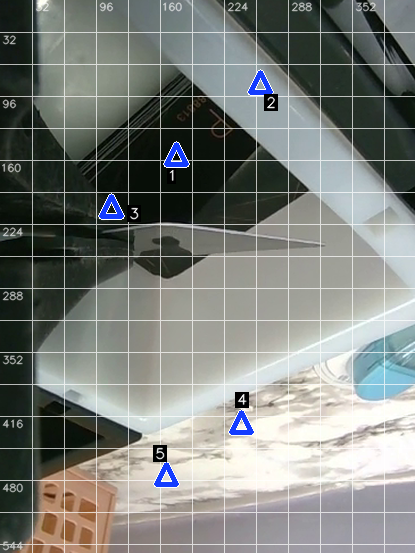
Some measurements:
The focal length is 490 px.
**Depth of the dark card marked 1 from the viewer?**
158 millimetres

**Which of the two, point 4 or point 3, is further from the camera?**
point 4

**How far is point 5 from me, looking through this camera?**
416 millimetres

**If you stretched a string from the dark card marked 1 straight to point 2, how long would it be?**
83 millimetres

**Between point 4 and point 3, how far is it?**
253 millimetres

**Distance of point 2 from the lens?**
78 millimetres

